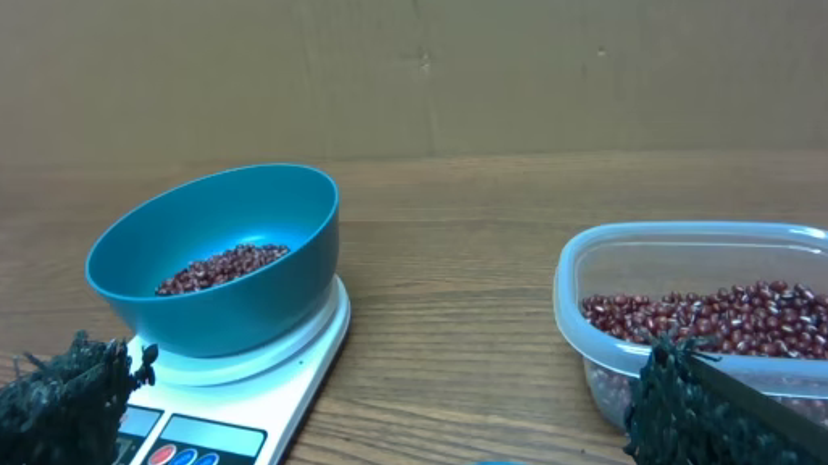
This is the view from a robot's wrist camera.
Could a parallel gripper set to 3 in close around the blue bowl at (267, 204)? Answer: no
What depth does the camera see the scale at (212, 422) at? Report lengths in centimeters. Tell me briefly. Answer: The estimated depth of the scale at (212, 422) from the camera is 30.3 cm.
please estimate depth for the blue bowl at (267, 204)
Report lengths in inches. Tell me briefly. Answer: From the viewpoint of this photo, the blue bowl at (267, 204) is 16.9 in away.
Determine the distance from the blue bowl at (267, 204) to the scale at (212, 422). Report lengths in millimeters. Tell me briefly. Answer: As the crow flies, the blue bowl at (267, 204) to the scale at (212, 422) is 175 mm.
